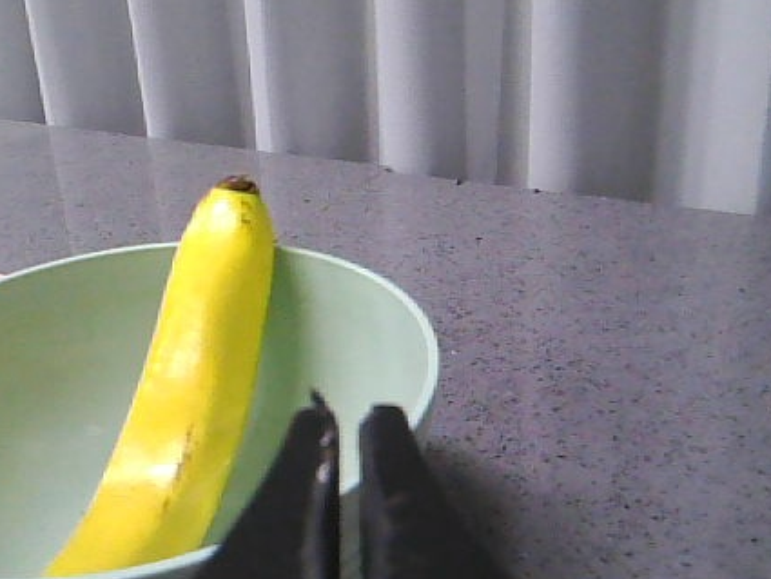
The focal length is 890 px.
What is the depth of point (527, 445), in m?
0.390
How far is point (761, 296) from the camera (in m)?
0.509
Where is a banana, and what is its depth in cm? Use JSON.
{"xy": [151, 510], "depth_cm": 28.6}
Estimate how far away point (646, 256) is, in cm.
56.9
